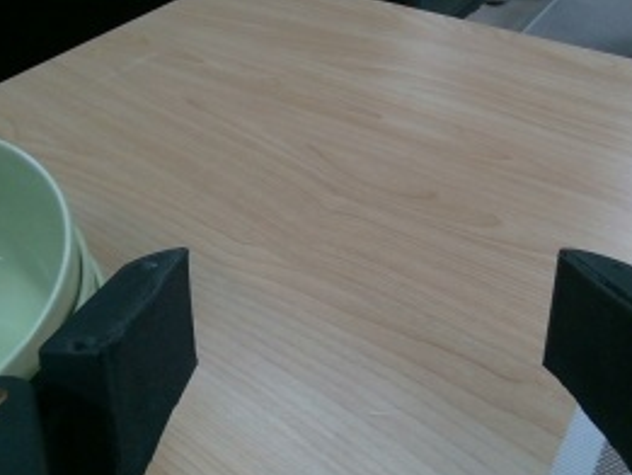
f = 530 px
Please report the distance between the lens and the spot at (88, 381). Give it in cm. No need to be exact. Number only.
6
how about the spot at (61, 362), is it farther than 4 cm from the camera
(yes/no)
yes
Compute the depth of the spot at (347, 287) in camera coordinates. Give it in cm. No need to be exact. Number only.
28
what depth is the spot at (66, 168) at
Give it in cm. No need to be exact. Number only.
36
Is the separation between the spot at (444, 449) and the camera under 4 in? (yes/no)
no
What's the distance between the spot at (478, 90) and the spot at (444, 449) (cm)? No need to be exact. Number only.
29
